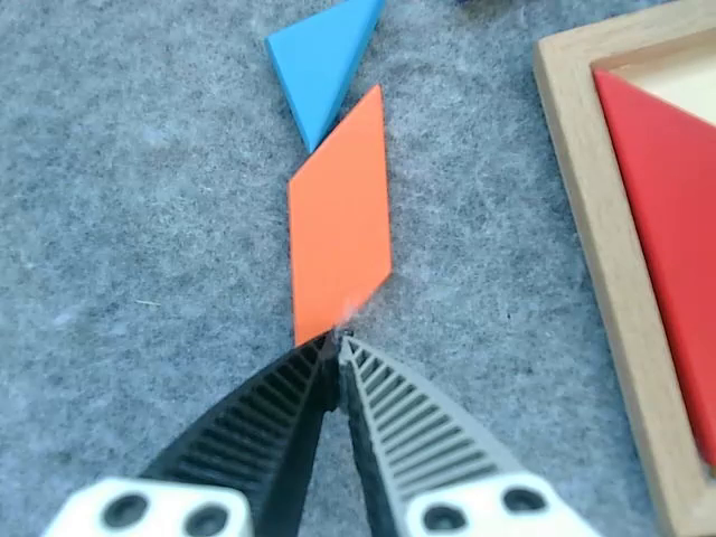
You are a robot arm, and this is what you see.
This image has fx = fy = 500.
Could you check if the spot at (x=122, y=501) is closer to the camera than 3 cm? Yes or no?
no
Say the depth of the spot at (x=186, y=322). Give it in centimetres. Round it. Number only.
14
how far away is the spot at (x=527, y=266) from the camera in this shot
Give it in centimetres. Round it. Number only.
13
